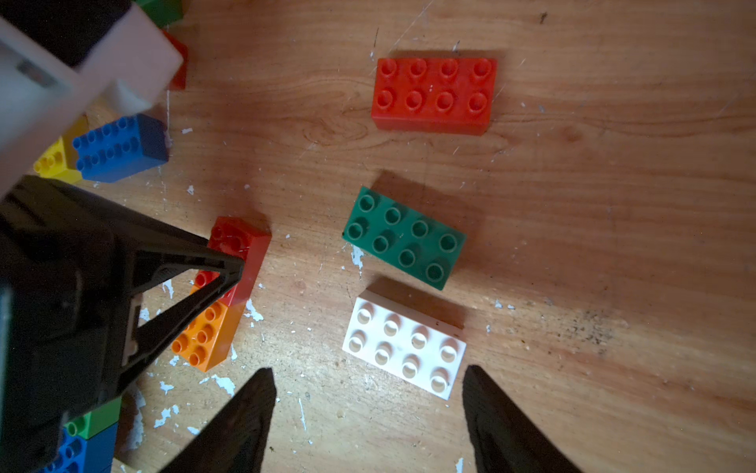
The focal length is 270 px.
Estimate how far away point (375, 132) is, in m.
0.174
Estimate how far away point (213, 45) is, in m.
0.205
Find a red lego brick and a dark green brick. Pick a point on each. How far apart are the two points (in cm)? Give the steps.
Red lego brick: at (434, 95), depth ≈ 14.5 cm
Dark green brick: at (405, 239), depth ≈ 15.0 cm
Gap in the image plane ≈ 7.5 cm
Depth gap = 15.0 - 14.5 = 0.5 cm
Total distance = √(gap in the image plane² + depth gap²) = √(7.5² + 0.5²) = 7.5 cm
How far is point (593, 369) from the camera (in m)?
0.143
